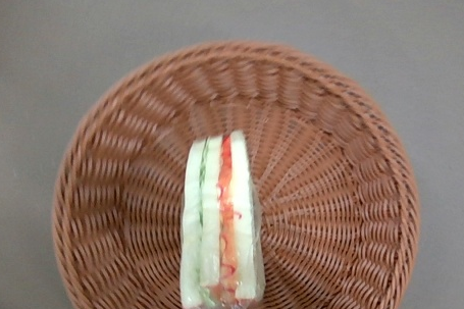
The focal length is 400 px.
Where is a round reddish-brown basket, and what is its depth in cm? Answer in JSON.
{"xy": [331, 171], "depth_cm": 35.9}
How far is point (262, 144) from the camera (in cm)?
35.4
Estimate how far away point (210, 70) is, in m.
0.317
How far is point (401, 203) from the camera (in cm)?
31.9
